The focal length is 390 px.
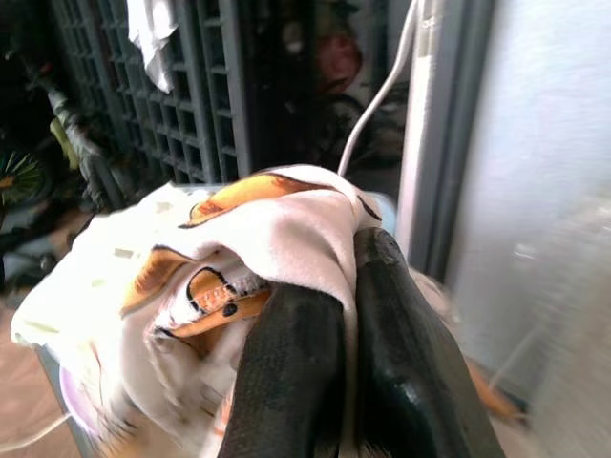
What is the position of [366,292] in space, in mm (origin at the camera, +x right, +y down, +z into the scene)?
(10, 12, 66)

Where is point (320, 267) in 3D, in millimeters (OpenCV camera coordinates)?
(3, 7, 67)

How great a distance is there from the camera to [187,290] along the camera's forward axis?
0.09 meters

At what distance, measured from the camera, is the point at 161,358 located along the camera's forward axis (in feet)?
0.34

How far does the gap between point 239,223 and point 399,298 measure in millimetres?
33

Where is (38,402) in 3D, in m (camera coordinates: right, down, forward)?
(-0.711, 0.473, 1.027)

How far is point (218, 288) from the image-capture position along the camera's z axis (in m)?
0.09

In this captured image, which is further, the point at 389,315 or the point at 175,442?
the point at 175,442

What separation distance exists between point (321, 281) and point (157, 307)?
2.42 inches

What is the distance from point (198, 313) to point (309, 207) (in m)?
0.04

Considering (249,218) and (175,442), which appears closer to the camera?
(249,218)

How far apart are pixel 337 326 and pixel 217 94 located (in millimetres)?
1099

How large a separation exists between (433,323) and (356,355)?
13 millimetres

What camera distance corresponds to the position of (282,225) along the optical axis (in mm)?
71

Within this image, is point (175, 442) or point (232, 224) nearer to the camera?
point (232, 224)

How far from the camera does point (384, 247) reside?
73mm

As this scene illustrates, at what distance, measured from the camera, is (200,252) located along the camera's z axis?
0.278 ft

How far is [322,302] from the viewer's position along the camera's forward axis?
6.2cm

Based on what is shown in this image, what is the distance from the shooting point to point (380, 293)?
6.5 centimetres

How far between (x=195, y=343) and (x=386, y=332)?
0.07 meters

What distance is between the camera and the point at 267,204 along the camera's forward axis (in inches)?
3.04
